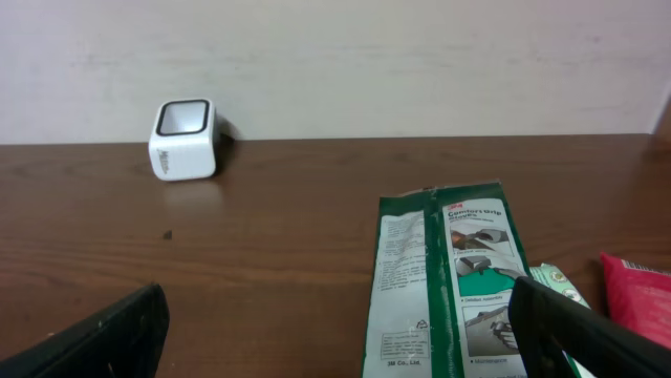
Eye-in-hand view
What is the lateral distance, with direction, from the gripper tips to the red plastic snack packet?
0.239 m right
The red plastic snack packet — how far ahead of the fingertips along the approach axis?
0.140 m
